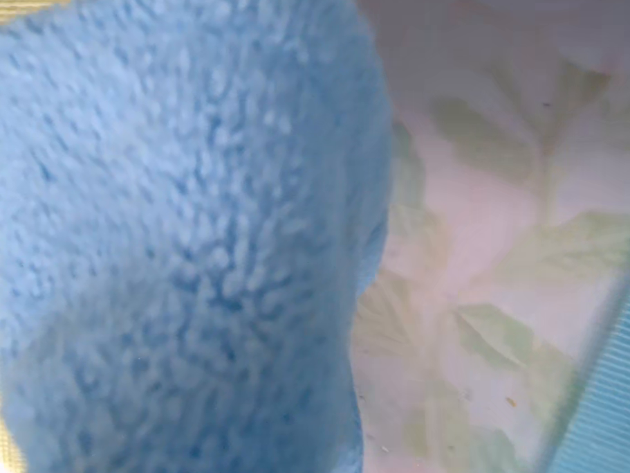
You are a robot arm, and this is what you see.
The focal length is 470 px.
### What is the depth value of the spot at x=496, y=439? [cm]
23.3 centimetres, roughly.

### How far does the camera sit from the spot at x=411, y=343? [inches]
8.8 inches from the camera.

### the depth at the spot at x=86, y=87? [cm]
5.0 centimetres from the camera.

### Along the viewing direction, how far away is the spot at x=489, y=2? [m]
Roughly 0.197 metres.

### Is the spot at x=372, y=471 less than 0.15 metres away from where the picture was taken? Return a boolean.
false

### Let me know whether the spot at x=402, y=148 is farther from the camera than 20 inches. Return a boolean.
false

